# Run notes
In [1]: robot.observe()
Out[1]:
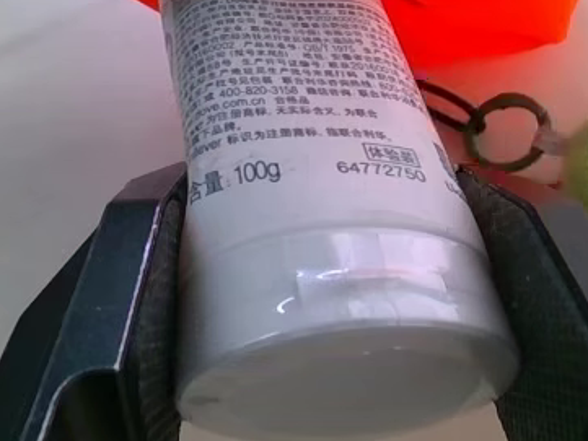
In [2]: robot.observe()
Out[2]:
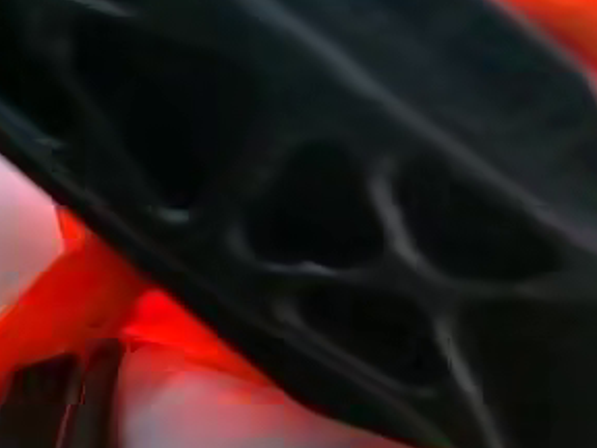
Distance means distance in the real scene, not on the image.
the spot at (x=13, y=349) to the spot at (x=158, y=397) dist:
15 mm
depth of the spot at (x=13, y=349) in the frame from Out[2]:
75 mm
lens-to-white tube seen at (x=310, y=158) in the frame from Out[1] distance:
79 mm
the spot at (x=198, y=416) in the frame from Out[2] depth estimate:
68 mm
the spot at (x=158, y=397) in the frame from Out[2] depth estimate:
72 mm
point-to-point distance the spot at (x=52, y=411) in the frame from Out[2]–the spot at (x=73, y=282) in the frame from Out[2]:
12 mm
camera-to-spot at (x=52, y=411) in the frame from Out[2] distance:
69 mm
